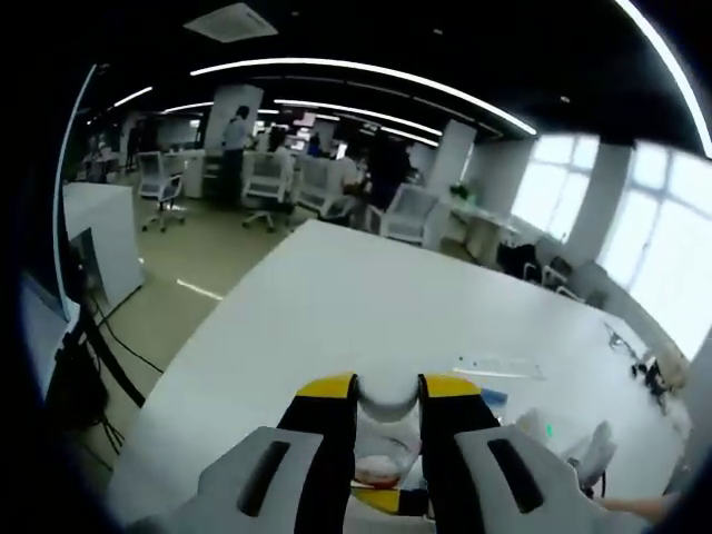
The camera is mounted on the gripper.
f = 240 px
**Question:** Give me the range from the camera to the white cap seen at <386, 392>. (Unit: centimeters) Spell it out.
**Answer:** eleven centimetres

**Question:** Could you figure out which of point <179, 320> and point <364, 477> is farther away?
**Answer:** point <179, 320>

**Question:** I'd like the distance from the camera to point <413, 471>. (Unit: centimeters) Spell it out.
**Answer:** twenty-one centimetres

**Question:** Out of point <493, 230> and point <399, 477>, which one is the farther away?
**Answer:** point <493, 230>

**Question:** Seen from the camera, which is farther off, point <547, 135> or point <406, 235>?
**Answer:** point <547, 135>

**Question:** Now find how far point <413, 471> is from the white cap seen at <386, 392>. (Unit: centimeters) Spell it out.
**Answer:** twenty-two centimetres

